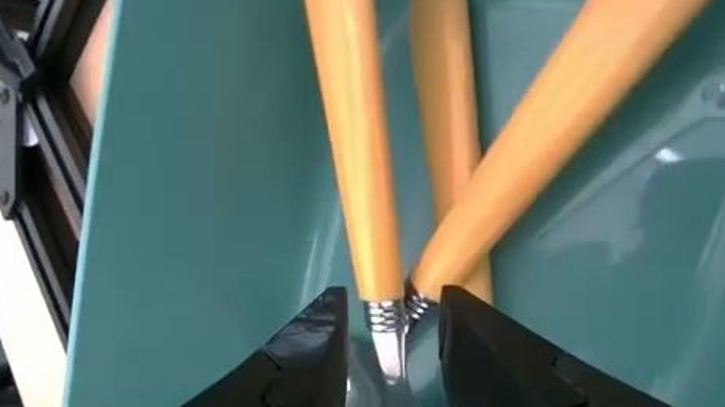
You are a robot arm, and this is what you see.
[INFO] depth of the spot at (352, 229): 129 mm
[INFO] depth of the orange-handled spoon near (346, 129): 122 mm
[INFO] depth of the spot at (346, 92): 119 mm
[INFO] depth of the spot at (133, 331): 132 mm
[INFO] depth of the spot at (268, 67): 141 mm
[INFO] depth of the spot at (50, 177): 278 mm
